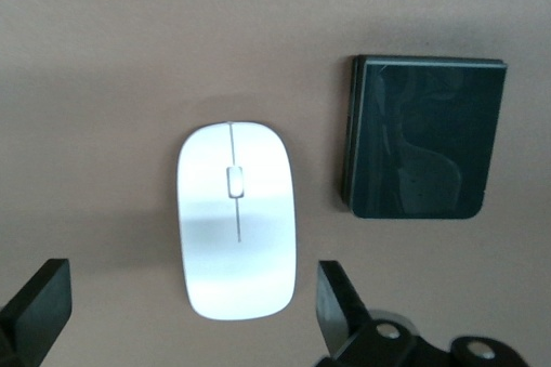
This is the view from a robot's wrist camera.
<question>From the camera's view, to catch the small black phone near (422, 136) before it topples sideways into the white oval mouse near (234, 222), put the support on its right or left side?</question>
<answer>Left</answer>
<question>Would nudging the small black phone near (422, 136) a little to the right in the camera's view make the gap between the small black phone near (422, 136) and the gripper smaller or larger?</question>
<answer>Larger</answer>
